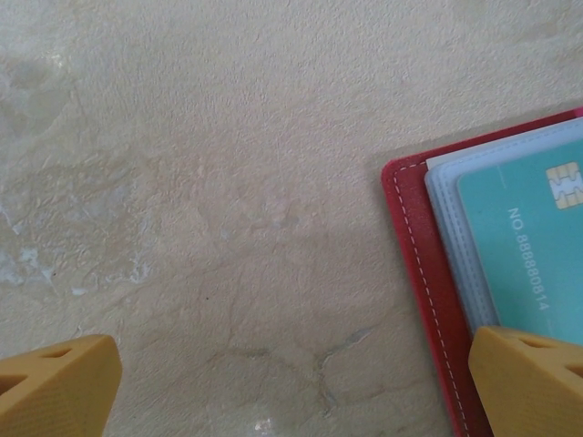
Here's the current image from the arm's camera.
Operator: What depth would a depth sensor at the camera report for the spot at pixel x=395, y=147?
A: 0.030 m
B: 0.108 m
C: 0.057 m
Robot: B
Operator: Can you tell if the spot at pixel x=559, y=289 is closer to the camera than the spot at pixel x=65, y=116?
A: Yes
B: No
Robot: A
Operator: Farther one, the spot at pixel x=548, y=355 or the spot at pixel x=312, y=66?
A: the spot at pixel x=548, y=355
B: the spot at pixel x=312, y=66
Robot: B
